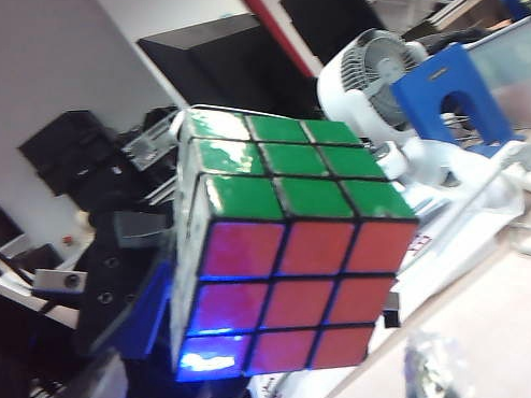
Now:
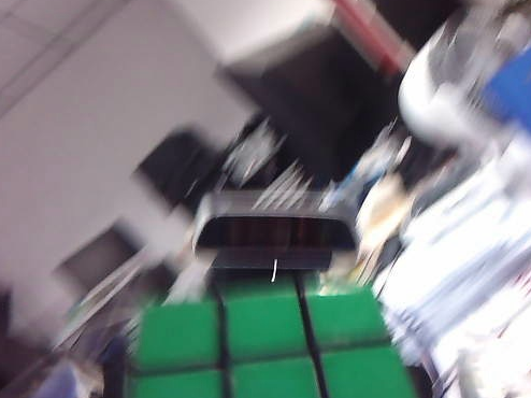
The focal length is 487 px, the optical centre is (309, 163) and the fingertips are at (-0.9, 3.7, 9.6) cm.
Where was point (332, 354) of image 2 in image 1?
[326, 147]
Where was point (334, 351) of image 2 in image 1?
[327, 146]
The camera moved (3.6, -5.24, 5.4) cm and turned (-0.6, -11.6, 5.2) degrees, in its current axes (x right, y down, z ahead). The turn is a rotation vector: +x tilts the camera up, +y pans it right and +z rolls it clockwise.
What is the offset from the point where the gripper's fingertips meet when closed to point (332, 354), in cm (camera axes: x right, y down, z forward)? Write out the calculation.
Match in image 1: (326, 147)
Lens distortion: small
Without the rotation = (326, 147) rotated by (0.6, 11.6, -5.2) degrees = (425, 135)
Disparity in y = 135 - 354 = -219 px
Pixels from centre = 135 - 163 = -28 px
Depth = (focal length · move down - pixels from centre · move ahead) / disparity = (487 · (-5.24) - (-28) · 5.4) / (-219) = (-2551.88 - (-151.2)) / (-219) = -2400.68 / (-219) = 11.0 cm
Right of the camera = (x - centre x) · depth / focal length = (332 - 309) · 11.0 / 487 = 0.5 cm
Down from the camera = (y - centre y) · depth / focal length = (354 - 163) · 11.0 / 487 = 4.3 cm
Offset = (right, down, depth) - fingertips = (0.5, 4.3, 11.0) - (-0.9, 3.7, 9.6) = (1.4, 0.6, 1.4) cm
Would the fingertips close on that exact spot? maybe
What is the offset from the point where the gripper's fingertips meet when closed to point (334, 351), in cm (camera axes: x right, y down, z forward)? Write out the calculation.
Match in image 1: (327, 146)
Lens distortion: small
Without the rotation = (327, 146) rotated by (0.6, 11.6, -5.2) degrees = (426, 134)
Disparity in y = 134 - 351 = -217 px
Pixels from centre = 134 - 163 = -29 px
Depth = (focal length · move down - pixels from centre · move ahead) / disparity = (487 · (-5.24) - (-29) · 5.4) / (-217) = (-2551.88 - (-156.6)) / (-217) = -2395.28 / (-217) = 11.0 cm
Right of the camera = (x - centre x) · depth / focal length = (334 - 309) · 11.0 / 487 = 0.6 cm
Down from the camera = (y - centre y) · depth / focal length = (351 - 163) · 11.0 / 487 = 4.2 cm
Offset = (right, down, depth) - fingertips = (0.6, 4.2, 11.0) - (-0.9, 3.7, 9.6) = (1.5, 0.5, 1.4) cm
Would the fingertips close on that exact spot? maybe
